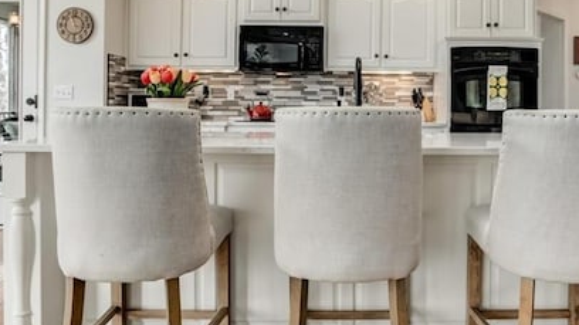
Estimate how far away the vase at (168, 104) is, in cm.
214.1
